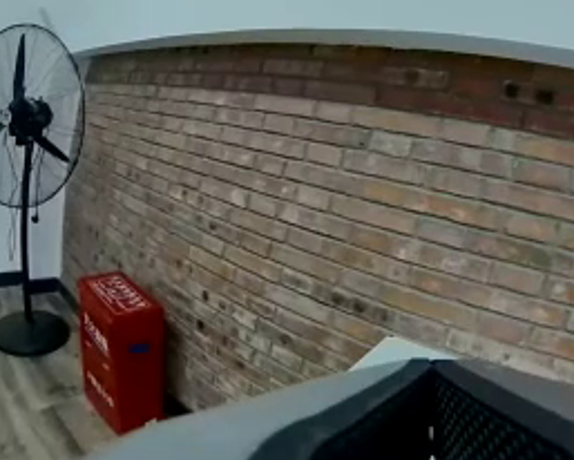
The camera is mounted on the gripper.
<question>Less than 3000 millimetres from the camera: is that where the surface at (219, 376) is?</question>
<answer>Yep</answer>
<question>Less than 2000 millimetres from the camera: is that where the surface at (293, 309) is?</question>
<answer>Yep</answer>
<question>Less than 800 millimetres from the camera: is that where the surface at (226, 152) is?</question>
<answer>Nope</answer>
